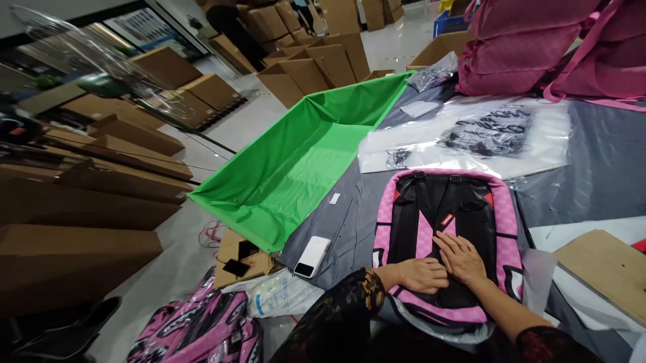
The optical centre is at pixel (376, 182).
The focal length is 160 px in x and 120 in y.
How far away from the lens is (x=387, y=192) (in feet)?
1.600

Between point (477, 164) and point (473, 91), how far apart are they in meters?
0.573

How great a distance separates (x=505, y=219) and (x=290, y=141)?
212.6 cm

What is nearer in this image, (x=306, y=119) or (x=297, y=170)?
(x=297, y=170)

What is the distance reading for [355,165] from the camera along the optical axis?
71.2 cm

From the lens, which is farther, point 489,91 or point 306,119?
point 306,119

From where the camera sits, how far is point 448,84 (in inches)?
35.49

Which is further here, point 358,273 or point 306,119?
point 306,119

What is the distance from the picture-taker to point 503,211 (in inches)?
15.72

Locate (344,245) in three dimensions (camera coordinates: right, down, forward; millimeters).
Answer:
(-107, 281, 533)

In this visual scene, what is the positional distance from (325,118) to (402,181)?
200.3 cm

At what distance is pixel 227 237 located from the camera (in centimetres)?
112.5

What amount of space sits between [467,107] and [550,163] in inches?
19.44

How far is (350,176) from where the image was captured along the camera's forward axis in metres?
0.685

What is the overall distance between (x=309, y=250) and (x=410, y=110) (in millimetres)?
973

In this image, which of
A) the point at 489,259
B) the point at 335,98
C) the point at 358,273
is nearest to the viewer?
the point at 358,273

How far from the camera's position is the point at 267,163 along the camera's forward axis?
1.720 metres

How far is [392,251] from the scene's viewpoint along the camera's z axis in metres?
0.449

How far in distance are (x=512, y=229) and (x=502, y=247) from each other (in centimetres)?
6.3

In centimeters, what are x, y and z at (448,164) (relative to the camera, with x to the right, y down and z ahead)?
(28.1, -9.3, 61.7)

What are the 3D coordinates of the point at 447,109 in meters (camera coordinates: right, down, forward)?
(0.364, -0.493, 0.806)

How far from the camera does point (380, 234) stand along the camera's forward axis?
0.447 m

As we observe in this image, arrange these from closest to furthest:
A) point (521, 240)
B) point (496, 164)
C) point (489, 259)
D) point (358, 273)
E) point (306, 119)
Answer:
point (358, 273)
point (489, 259)
point (521, 240)
point (496, 164)
point (306, 119)
